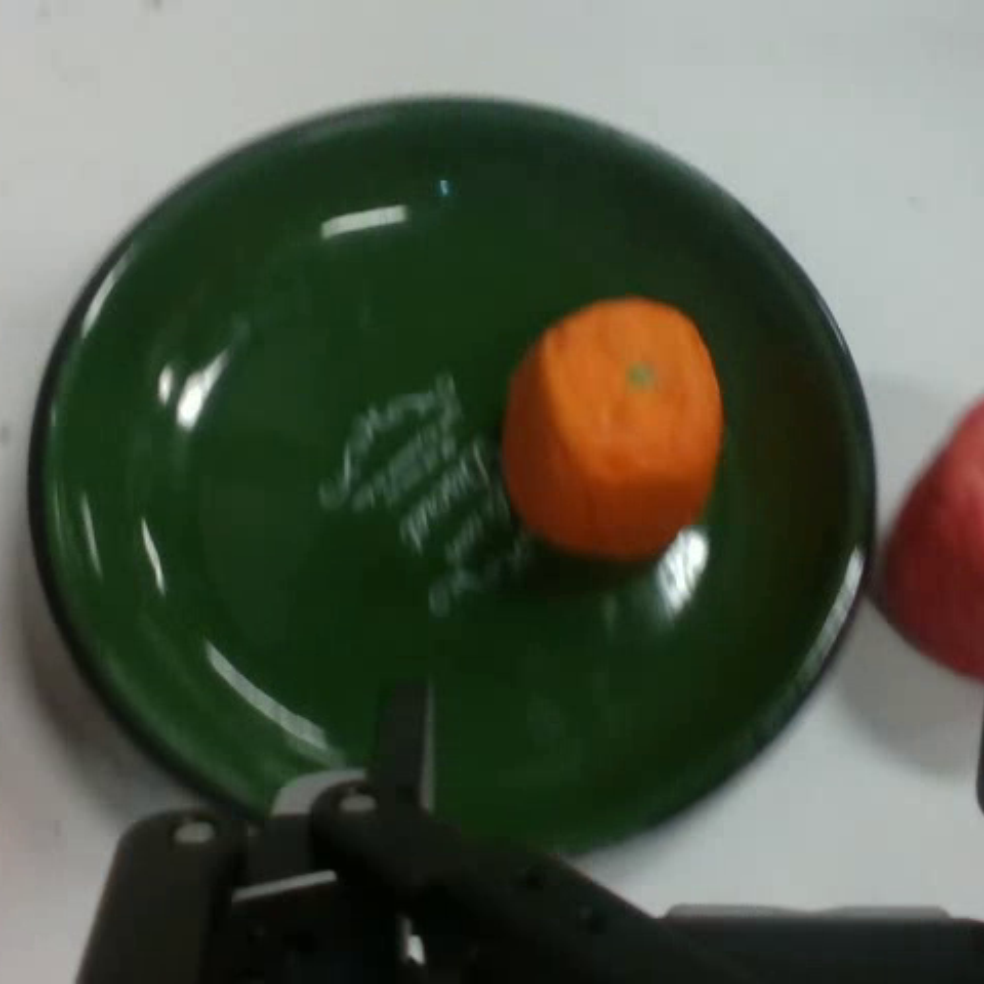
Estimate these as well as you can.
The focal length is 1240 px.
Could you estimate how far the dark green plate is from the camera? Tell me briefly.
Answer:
The camera is 35.0 cm from the dark green plate.
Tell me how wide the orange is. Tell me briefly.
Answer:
About 6.0 cm across.
